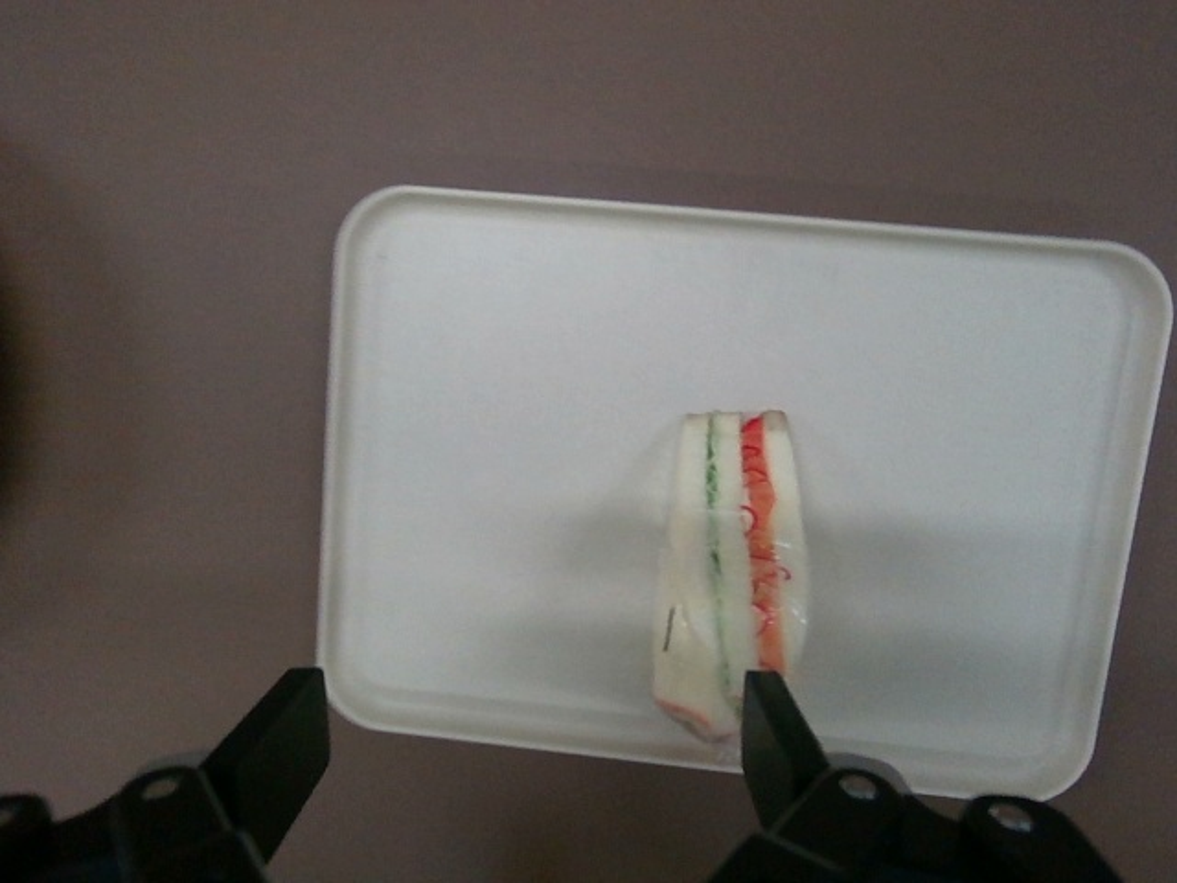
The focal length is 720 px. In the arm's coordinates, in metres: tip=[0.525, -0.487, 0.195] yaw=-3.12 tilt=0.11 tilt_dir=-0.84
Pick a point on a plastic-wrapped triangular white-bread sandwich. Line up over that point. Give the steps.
Plastic-wrapped triangular white-bread sandwich: pixel (732, 580)
Going straight down, the gripper lands at: (593, 526)
Gap right in the picture ≈ 0.059 m
Gap up in the picture ≈ -0.009 m
Picture right, in the arm's axes = (cos(yaw), sin(yaw)) = (cos(-3.12), sin(-3.12)) = (-1.000, -0.022)
Picture up, in the arm's axes = (-sin(yaw), cos(yaw)) = (0.022, -1.000)
Move = gap right × picture right + gap up × picture up = 0.059 × (-1.000, -0.022) + (-0.009) × (0.022, -1.000) = (-0.059, 0.008) m
Target = tip + move = (0.525, -0.487) + (-0.059, 0.008) = (0.466, -0.479) m
Length of the move = √((-0.059)² + 0.008²) = 0.060 m
Lined up to begin with (within 0.02 m)? 0.060 ≥ 0.02, so no
